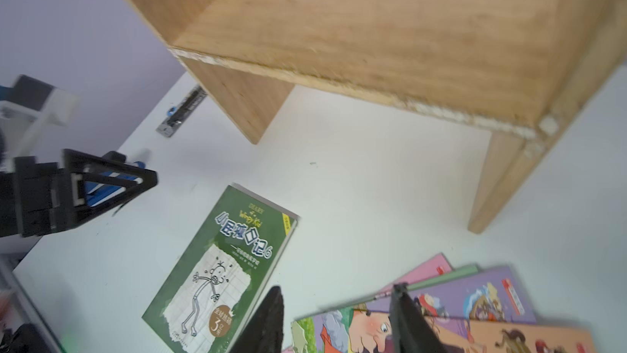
Operator: Which one, the green cartoon book located at (199,311) or the purple book located at (489,295), is not the rightmost of the two?
Robot: the green cartoon book
Operator: If the green cartoon book located at (199,311) and the purple book located at (489,295) were packed in a box in reverse order from how the photo shows them, which side would the green cartoon book located at (199,311) be on, left or right?
Robot: right
